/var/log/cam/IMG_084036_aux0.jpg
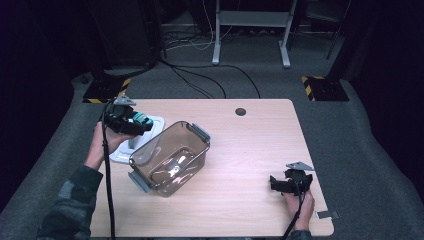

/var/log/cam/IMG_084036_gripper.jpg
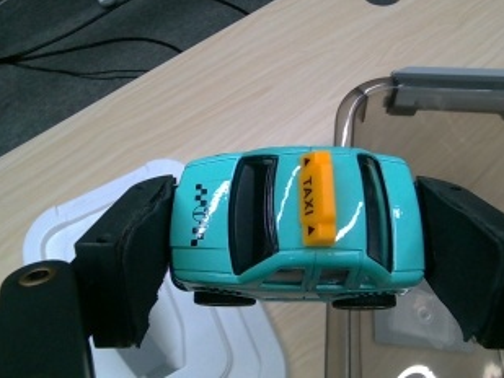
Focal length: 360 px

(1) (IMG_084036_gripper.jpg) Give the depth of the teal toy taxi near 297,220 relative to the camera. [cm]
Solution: Roughly 8.1cm
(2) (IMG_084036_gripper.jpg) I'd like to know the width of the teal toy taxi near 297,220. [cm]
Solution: Roughly 3.7cm
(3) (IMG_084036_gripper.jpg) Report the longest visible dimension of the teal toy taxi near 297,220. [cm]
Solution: Roughly 6.2cm
